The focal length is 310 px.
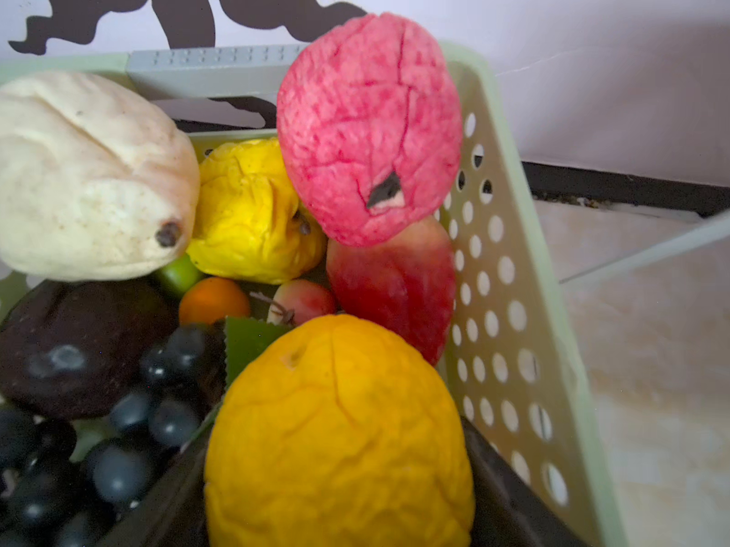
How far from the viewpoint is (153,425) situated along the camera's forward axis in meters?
0.103

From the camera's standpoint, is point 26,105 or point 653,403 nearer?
point 26,105

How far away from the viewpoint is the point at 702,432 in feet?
0.562

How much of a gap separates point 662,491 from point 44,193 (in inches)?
10.70

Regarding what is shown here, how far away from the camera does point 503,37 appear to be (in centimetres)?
17.2

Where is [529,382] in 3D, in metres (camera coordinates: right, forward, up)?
(0.050, 0.101, -0.031)

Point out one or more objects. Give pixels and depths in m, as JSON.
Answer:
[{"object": "orange fruit", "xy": [339, 426], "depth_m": 0.063}, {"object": "pale green basket", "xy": [524, 332], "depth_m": 0.103}]

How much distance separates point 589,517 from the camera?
0.084 meters

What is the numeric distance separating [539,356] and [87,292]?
16.2 cm

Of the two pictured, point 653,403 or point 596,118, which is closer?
point 653,403

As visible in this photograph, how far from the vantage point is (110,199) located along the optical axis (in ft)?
0.266

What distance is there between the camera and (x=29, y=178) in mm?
78

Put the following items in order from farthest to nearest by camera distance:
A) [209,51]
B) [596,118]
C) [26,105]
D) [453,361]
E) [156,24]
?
1. [596,118]
2. [156,24]
3. [453,361]
4. [209,51]
5. [26,105]

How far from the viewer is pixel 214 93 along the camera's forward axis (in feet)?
0.404

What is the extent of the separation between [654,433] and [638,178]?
0.162 meters

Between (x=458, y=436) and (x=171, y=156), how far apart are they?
115mm

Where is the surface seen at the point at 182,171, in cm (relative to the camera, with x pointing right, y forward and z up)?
(-6.4, 10.0, 3.3)

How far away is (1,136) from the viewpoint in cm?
7.9
